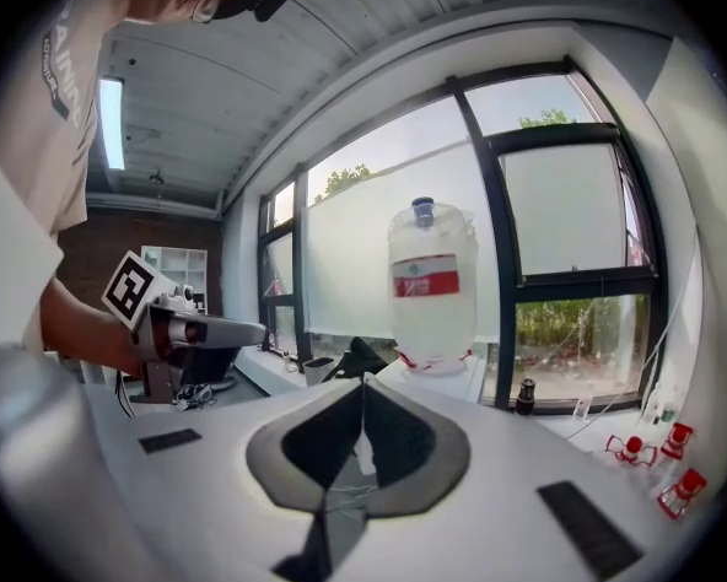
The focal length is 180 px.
Q: Give a pixel on a bottle, and its distance along the optical axis in millimetres.
A: x=429, y=297, 441 mm
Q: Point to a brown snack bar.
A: I'd need a view that shows the brown snack bar, and this one doesn't.
